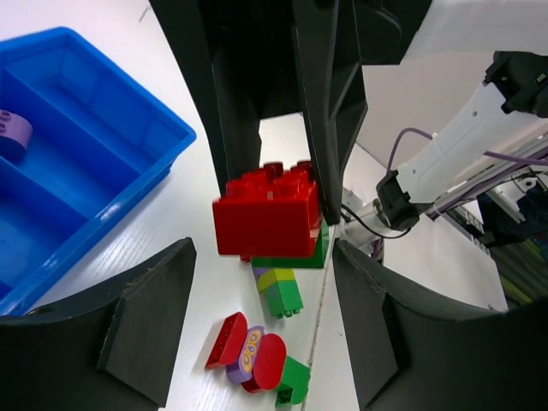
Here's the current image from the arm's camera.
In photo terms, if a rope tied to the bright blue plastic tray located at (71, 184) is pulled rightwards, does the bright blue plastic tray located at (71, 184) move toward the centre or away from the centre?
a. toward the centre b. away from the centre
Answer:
a
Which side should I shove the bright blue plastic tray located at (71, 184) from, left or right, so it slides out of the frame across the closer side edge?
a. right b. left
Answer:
a
